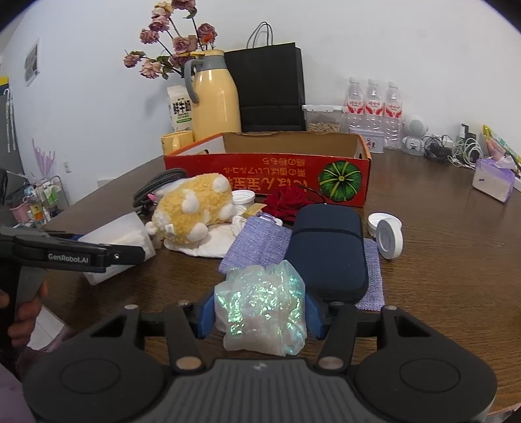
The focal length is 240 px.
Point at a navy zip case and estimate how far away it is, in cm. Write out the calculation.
Location: (327, 247)
Opposite edges: (286, 251), (364, 255)
Apparent size = √((364 − 286)² + (255 − 251)²) = 78 px
Actual size ≈ 6.7 cm
Distance from the camera = focal length × actual size / apparent size = 240 × 6.7 / 78 = 20.6 cm
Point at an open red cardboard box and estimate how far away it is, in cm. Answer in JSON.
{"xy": [267, 172], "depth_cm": 33.4}
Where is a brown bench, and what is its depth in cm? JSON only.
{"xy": [456, 244], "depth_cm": 22.9}
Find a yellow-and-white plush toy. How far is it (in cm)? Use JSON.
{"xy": [195, 208], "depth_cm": 23.1}
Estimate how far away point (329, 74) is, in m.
0.633
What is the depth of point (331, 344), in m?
0.065
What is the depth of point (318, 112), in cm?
60.3
